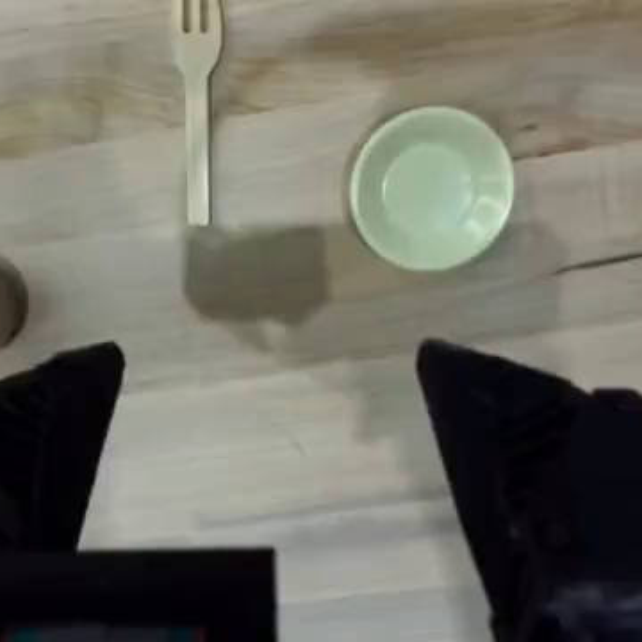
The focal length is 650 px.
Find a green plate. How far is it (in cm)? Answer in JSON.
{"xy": [432, 172], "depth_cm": 32.2}
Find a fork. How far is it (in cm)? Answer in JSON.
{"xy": [198, 27], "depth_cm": 31.5}
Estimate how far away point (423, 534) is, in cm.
37.7
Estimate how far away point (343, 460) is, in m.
0.369
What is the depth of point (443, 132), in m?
0.315
